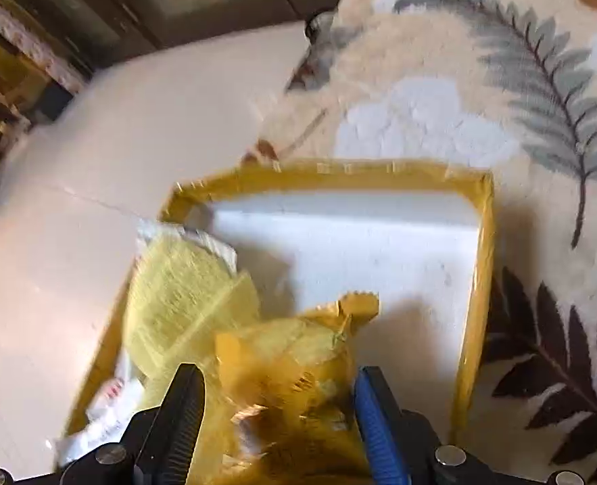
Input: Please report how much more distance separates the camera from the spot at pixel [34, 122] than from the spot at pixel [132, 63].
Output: Something like 0.42m.
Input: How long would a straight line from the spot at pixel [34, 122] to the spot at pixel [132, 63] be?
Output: Just about 1.00m.
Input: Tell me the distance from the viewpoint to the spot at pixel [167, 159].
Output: Roughly 1.17m from the viewpoint.
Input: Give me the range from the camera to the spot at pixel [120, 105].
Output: Approximately 1.64m.
